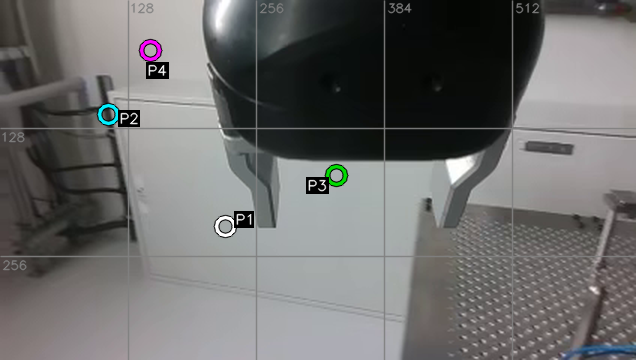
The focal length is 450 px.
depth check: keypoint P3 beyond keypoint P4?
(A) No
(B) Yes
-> (A) No
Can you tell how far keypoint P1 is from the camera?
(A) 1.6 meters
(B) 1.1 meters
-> (A) 1.6 meters
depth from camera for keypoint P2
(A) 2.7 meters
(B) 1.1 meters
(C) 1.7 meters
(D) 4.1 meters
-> (C) 1.7 meters
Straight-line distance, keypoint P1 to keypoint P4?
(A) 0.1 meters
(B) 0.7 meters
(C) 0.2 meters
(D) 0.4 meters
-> (B) 0.7 meters
